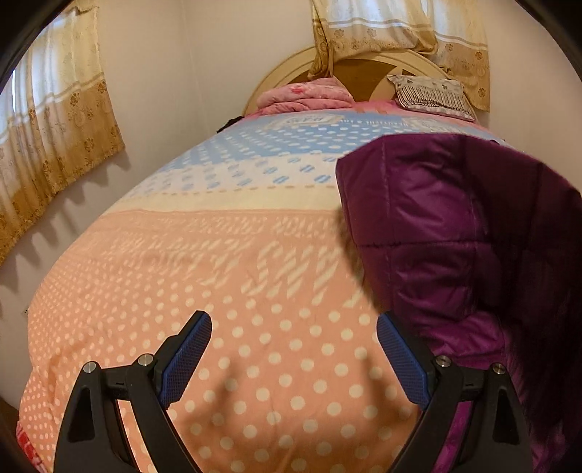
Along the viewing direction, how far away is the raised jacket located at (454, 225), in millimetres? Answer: 121 millimetres
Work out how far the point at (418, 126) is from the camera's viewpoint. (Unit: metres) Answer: 0.657 metres
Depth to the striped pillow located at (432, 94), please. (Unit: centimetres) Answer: 95.9 centimetres
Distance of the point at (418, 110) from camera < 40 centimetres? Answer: no
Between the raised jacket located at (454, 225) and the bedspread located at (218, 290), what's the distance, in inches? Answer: 8.1 inches
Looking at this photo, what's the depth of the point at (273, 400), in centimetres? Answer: 12.8 centimetres
